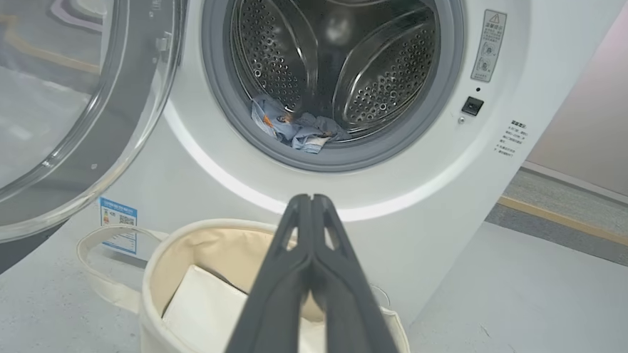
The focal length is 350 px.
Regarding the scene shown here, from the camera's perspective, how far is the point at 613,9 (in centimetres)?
36.3

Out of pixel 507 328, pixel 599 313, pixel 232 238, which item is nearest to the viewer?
pixel 232 238

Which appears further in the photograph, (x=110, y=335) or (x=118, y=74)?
(x=110, y=335)

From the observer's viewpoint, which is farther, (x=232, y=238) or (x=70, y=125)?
(x=232, y=238)

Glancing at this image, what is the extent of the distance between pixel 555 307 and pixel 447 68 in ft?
2.817

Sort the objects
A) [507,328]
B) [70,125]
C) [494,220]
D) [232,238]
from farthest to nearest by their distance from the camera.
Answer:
[494,220]
[507,328]
[232,238]
[70,125]

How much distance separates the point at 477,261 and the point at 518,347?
27.4 cm

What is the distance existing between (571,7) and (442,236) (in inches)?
13.42

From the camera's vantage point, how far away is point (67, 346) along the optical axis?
521 millimetres

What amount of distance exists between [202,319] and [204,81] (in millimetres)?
338

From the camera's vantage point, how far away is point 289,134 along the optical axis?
0.543m

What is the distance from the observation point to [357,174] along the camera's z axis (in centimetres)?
52.9

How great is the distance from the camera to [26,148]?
30.9 cm

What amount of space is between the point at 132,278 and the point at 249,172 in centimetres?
31.1

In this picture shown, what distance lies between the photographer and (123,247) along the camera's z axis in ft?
2.112

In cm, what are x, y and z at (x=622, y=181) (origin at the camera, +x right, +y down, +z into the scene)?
(122.0, 2.1, 132.3)

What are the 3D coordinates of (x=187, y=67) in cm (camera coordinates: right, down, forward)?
(-17.1, -14.8, 47.3)

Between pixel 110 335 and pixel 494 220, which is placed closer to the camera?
pixel 110 335

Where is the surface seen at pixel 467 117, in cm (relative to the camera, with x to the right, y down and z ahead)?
(20.6, -7.9, 46.1)

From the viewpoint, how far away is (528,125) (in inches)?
17.28

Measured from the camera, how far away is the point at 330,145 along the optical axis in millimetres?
537

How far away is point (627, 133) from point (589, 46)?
1183 mm

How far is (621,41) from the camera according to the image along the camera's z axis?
3.504ft
